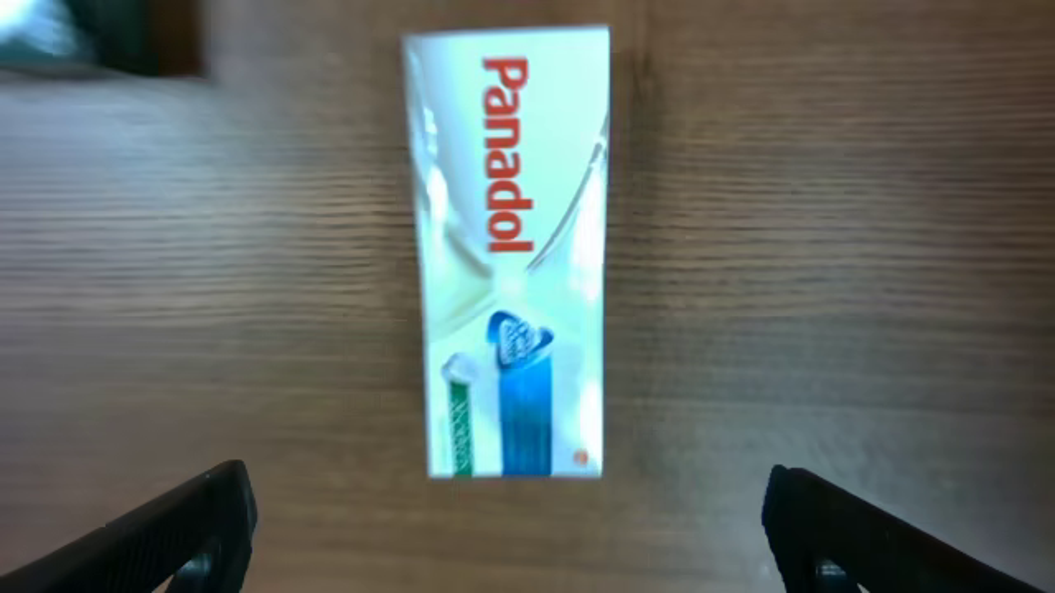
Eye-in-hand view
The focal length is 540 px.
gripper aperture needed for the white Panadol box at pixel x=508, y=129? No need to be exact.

Roughly 5 cm.

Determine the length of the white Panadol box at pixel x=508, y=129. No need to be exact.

Roughly 12 cm.

